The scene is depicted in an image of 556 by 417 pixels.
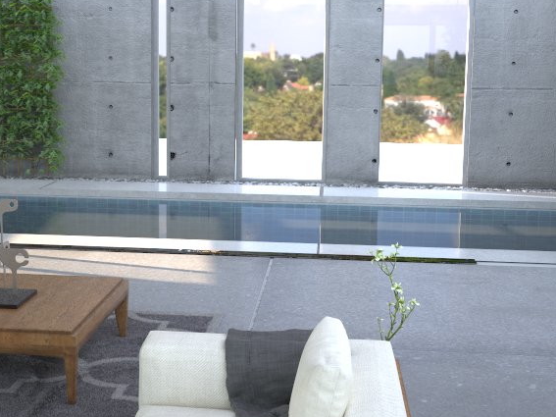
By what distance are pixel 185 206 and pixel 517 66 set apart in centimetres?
445

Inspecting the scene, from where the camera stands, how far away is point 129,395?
13.3ft

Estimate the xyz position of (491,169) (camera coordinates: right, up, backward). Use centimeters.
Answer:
(266, 49, -1102)

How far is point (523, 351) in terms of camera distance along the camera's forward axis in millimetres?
4892

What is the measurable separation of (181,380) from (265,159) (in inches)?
319

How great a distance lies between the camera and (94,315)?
4211mm

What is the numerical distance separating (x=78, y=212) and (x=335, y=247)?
3.19 m

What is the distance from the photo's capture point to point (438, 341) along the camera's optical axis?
5019 millimetres

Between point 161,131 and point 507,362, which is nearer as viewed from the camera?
point 507,362

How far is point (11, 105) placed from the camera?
11.1m

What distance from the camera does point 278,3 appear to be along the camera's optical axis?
1091 cm

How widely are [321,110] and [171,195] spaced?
2265 millimetres

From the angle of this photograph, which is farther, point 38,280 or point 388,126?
point 388,126

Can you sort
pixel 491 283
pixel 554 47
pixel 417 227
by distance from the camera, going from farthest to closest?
pixel 554 47
pixel 417 227
pixel 491 283

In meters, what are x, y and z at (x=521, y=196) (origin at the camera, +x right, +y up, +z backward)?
(2.85, 0.14, -10.40)

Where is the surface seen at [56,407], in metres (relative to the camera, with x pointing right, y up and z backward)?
(-1.00, -0.90, -3.91)

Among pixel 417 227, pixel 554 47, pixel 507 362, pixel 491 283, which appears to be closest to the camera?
pixel 507 362

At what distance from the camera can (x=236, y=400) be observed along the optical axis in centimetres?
324

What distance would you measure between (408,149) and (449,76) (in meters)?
1.04

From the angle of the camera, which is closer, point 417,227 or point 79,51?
point 417,227

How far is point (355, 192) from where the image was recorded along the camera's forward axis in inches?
413

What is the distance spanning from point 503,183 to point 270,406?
8.37 m

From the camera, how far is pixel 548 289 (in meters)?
6.23
